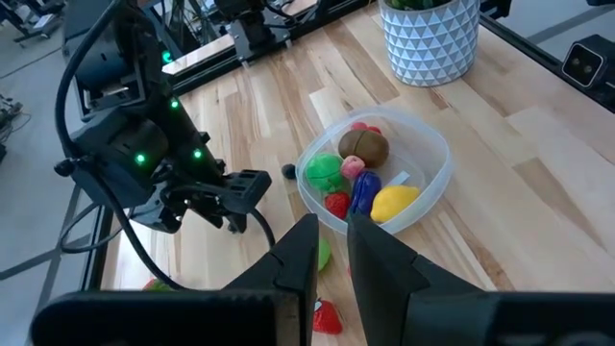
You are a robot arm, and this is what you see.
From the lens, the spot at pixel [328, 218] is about 36.7 centimeters away.
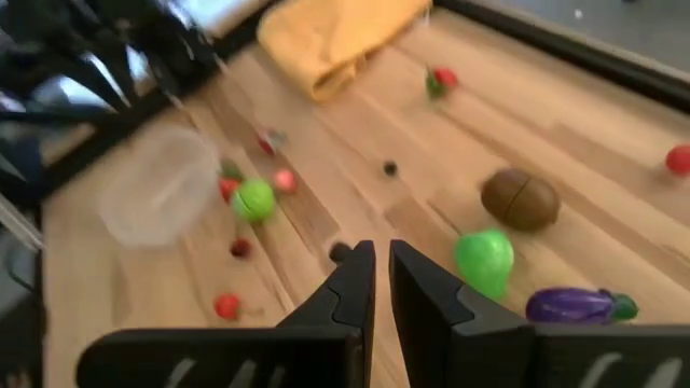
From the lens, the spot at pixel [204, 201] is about 48.4 centimeters away.
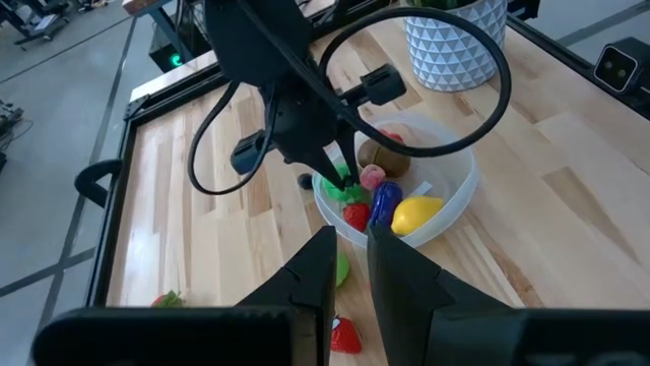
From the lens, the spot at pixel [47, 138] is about 289.9 centimeters away.
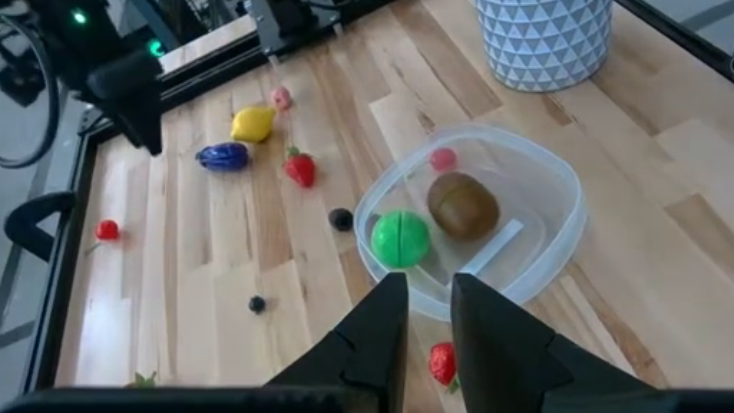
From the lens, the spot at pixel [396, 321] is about 7.8 centimeters away.
